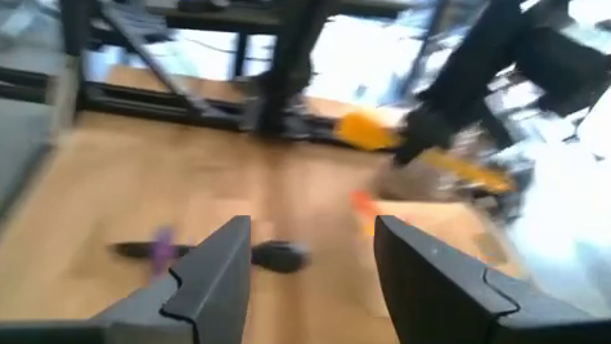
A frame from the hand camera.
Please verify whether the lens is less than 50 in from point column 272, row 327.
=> Yes
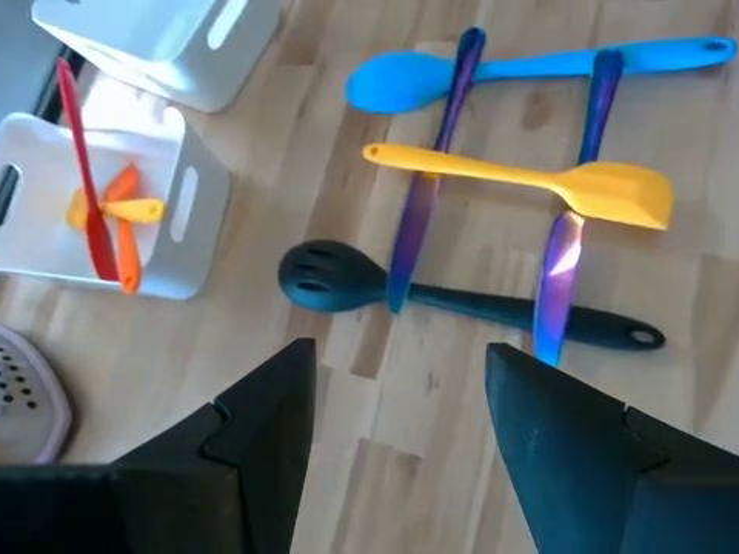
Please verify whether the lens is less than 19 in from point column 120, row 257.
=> Yes
